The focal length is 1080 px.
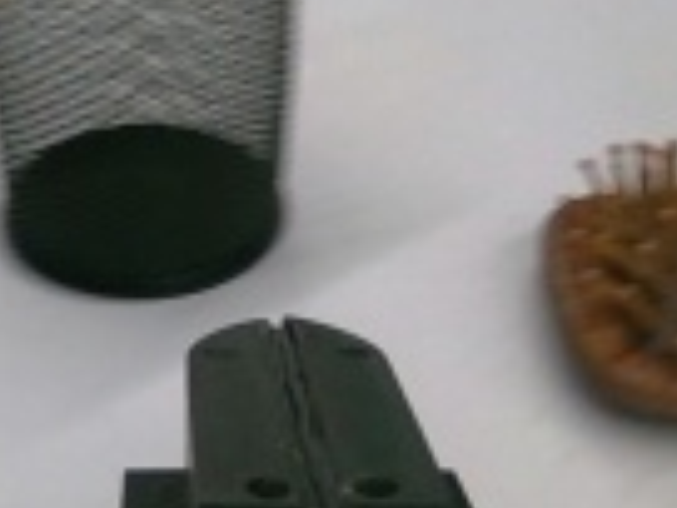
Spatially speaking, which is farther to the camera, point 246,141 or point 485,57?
point 485,57

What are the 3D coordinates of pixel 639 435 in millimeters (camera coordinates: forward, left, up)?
(253, -66, -41)

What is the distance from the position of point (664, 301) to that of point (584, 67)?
0.168 m

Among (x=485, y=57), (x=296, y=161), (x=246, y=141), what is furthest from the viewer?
(x=485, y=57)

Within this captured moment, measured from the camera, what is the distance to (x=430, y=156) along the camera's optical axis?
349 millimetres

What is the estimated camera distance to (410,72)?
15.63 inches

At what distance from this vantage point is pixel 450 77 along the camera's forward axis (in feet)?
1.290

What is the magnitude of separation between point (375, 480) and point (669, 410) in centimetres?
17.8

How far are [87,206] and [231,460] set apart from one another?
0.198m

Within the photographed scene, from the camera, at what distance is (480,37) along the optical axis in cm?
42.1

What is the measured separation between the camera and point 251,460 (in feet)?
0.267

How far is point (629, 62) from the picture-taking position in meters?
0.409

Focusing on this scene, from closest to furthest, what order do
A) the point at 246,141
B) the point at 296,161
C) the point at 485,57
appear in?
the point at 246,141
the point at 296,161
the point at 485,57

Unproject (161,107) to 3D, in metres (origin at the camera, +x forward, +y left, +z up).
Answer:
(0.256, 0.042, 0.034)

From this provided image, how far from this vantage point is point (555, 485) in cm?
23.8

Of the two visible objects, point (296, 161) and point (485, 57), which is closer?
point (296, 161)

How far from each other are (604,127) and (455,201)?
2.72 inches

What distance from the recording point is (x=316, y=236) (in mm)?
310

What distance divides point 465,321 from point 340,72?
143 millimetres

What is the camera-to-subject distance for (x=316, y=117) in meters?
0.368

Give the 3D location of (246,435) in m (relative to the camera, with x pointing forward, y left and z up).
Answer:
(0.085, 0.007, -0.015)

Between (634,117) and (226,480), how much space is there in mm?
319
